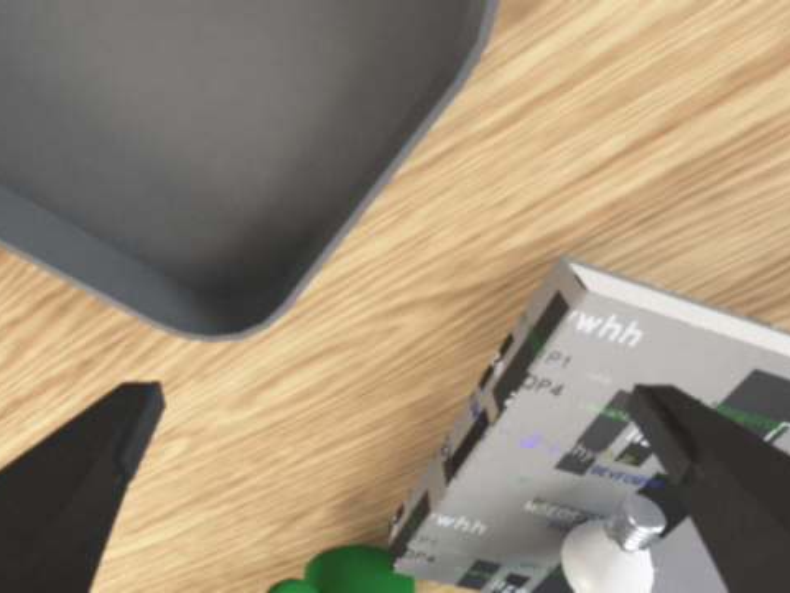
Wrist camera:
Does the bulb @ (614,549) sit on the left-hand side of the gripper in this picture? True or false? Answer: false
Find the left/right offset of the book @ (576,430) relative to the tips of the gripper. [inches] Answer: 3.2 in to the right, approximately.
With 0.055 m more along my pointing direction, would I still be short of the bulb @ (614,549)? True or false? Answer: false
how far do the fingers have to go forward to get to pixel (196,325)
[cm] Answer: Approximately 6.6 cm.
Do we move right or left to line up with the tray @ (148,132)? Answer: My answer: left.
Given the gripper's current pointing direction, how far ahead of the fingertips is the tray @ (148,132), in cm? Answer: Still 8.6 cm.
